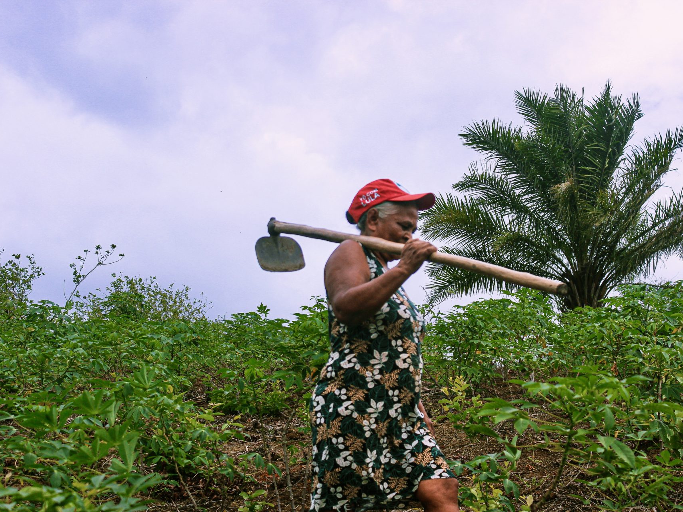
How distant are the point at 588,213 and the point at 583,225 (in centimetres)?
33

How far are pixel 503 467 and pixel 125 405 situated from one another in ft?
5.75

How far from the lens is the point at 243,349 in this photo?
4560 mm

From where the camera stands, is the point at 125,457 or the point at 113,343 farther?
the point at 113,343

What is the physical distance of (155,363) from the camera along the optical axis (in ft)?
11.8

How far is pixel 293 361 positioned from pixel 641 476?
5.30 ft

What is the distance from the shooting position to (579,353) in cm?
403

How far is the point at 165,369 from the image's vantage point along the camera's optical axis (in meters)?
3.02

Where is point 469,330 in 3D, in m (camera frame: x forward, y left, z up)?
(4.04, -0.87, -0.51)

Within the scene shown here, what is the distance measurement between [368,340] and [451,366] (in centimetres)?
235

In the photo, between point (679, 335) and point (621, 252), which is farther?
point (621, 252)

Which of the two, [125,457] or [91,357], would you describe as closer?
[125,457]

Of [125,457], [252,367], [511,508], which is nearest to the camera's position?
[125,457]

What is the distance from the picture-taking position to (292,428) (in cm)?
439

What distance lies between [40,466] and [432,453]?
129 cm

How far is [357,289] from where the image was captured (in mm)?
1903

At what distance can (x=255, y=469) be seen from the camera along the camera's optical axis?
3672 millimetres

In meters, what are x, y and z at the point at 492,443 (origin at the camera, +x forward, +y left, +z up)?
(3.77, -0.96, -1.20)

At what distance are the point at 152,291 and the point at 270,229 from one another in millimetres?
10556

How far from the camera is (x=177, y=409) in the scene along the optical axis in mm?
2428

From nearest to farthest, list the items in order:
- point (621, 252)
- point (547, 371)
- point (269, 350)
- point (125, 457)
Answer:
point (125, 457), point (269, 350), point (547, 371), point (621, 252)

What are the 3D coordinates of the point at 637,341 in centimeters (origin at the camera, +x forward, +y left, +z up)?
(323, -163, -47)

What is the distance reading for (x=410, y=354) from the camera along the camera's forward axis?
2062 millimetres
